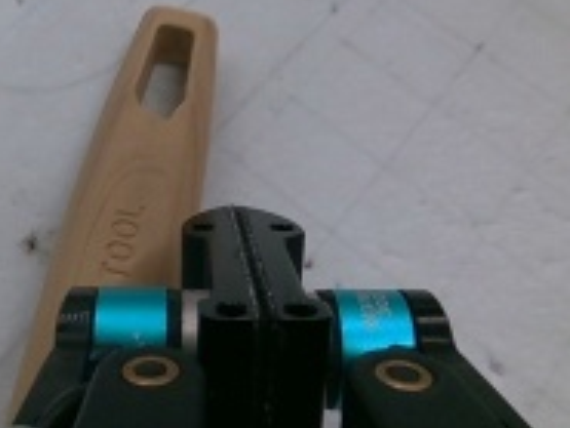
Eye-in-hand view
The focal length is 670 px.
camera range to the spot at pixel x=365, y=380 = 69 millimeters
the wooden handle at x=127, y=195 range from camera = 108 millimeters
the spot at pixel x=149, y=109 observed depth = 132 millimeters
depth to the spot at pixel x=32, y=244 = 119 millimeters
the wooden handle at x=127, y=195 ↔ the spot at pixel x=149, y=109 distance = 30 millimeters
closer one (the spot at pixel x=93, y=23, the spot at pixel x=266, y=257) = the spot at pixel x=266, y=257
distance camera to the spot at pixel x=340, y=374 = 78 millimeters
